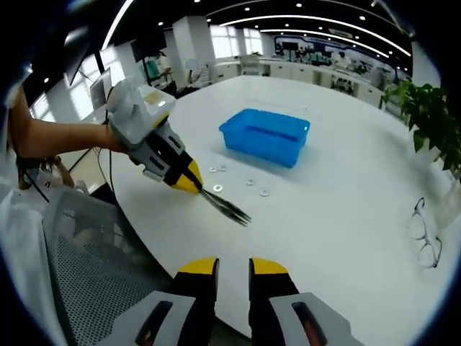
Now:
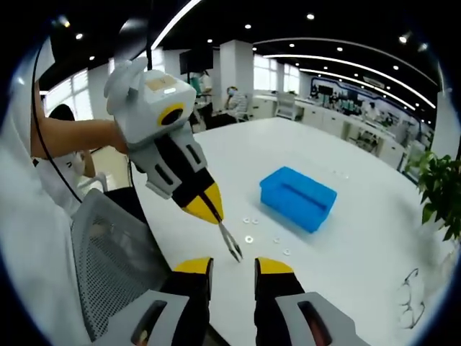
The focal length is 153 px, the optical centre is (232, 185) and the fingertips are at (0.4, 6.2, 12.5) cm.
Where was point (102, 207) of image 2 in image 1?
[69, 199]
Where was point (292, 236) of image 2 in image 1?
[267, 175]
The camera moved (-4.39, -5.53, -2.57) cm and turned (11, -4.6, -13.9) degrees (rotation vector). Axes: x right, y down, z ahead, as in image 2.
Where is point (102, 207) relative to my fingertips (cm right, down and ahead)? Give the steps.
In image 1: (69, 199)
Lens distortion: too large to triangulate
Estimated depth ≈ 20.3 cm
Right of the camera ≈ -23.8 cm
Down from the camera ≈ 4.2 cm
Offset = (right, down, depth) - fingertips = (-23.8, 4.2, 20.3) - (0.4, 6.2, 12.5) = (-24.2, -2.0, 7.8) cm
Would the fingertips close on that exact spot? no
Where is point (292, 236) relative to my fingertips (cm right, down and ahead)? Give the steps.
In image 1: (267, 175)
Lens distortion: too large to triangulate
Estimated depth ≈ 28.4 cm
Right of the camera ≈ 12.3 cm
Down from the camera ≈ 10.6 cm
Offset = (right, down, depth) - fingertips = (12.3, 10.6, 28.4) - (0.4, 6.2, 12.5) = (11.9, 4.4, 15.9) cm
Would the fingertips close on that exact spot? no
